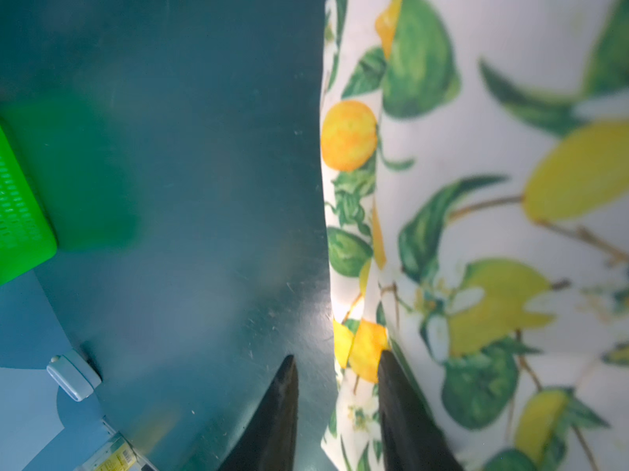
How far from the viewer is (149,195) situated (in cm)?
21.6

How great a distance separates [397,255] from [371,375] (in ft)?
0.162

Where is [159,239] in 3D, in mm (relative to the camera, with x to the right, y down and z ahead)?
(-131, 3, 232)

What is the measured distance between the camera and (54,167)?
31.0 centimetres

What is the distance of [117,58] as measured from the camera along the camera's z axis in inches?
7.04

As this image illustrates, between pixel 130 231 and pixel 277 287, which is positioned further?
pixel 130 231

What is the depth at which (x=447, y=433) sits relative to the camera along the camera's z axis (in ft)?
0.245

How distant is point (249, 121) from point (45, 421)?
893 millimetres

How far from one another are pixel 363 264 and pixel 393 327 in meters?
0.024

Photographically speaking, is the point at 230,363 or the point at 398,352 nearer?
the point at 398,352

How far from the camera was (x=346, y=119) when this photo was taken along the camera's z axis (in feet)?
0.295

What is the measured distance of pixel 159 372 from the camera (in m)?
0.350

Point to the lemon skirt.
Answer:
[524,204]

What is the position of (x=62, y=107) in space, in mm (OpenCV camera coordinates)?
(-228, -109, 249)

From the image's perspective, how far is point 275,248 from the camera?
15.8cm

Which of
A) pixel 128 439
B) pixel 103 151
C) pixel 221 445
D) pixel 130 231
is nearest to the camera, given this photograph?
pixel 103 151

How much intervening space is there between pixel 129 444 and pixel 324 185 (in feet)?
2.751

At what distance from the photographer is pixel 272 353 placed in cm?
19.6
